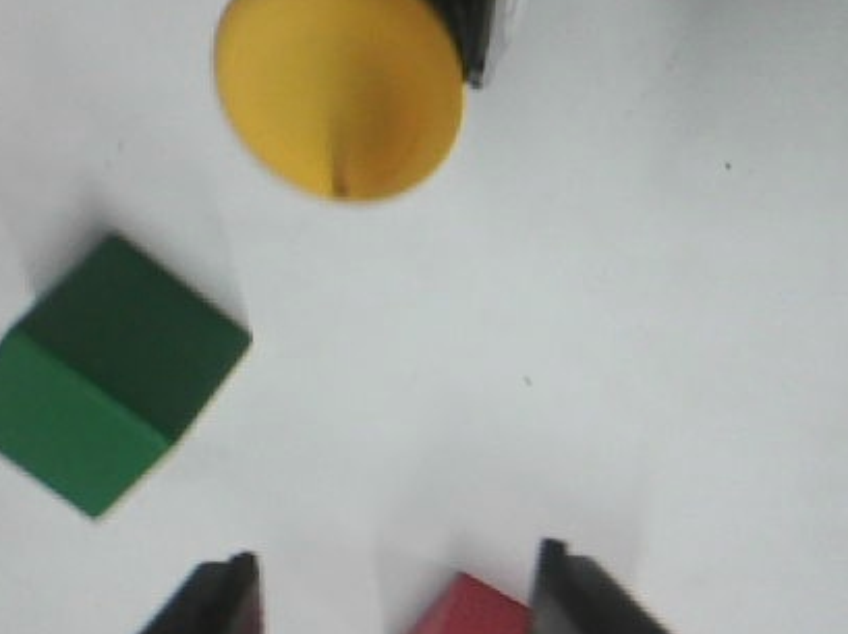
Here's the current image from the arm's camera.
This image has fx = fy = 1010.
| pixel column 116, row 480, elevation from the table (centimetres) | 5 |
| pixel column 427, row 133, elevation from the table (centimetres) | 7 |
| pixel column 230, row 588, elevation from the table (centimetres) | 14 |
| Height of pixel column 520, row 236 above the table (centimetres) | 0 |
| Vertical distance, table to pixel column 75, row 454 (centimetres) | 5 |
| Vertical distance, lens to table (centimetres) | 20 |
